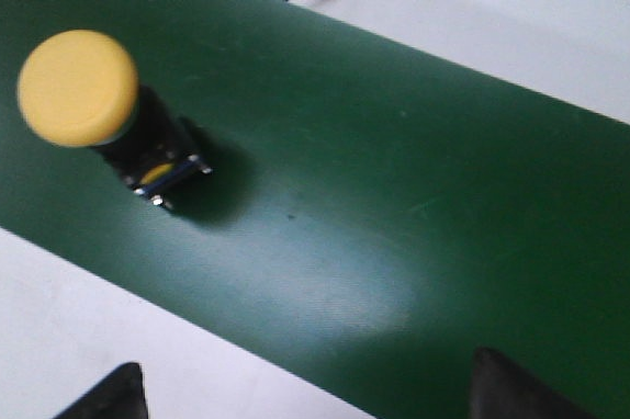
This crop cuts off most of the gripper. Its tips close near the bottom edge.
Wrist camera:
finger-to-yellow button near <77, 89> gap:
11 cm
